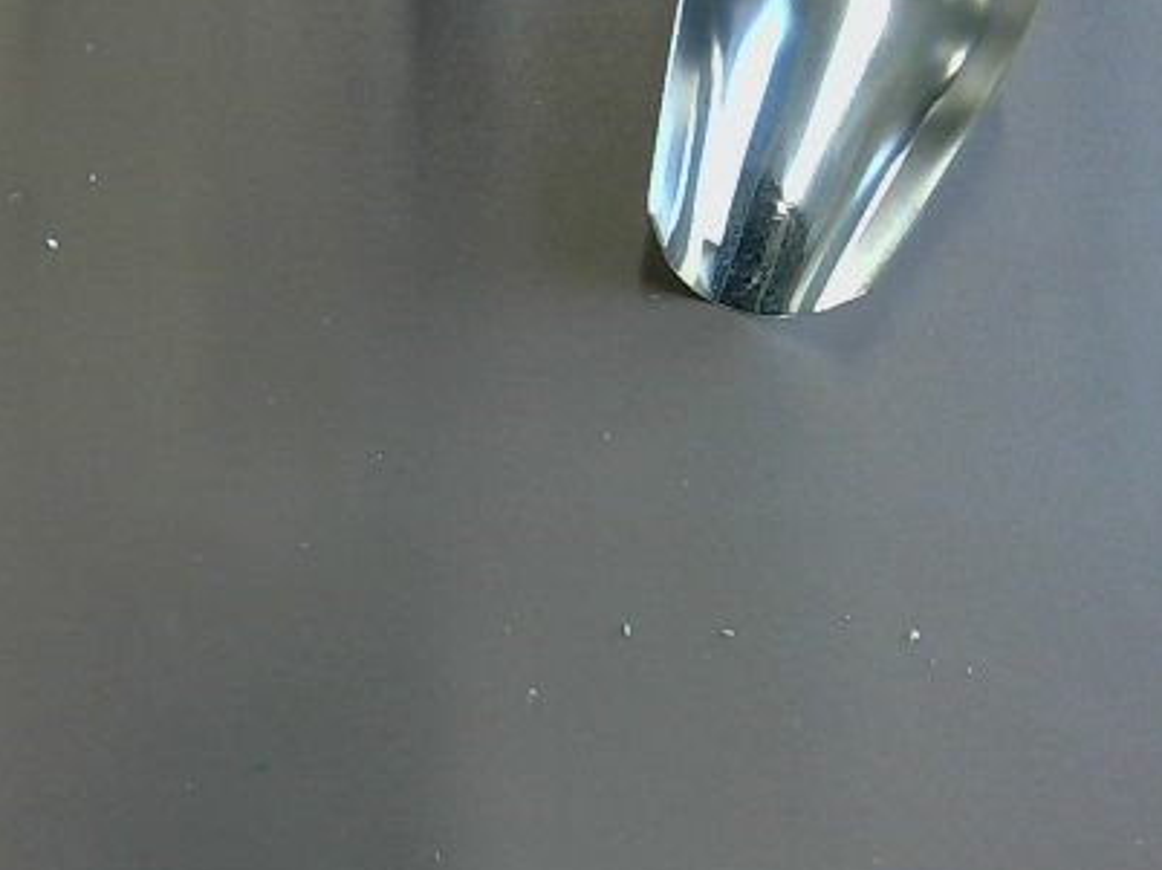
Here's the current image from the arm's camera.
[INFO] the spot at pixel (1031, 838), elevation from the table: 0.0 centimeters
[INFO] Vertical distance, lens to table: 38.9 centimeters
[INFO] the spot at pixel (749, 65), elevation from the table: 2.6 centimeters
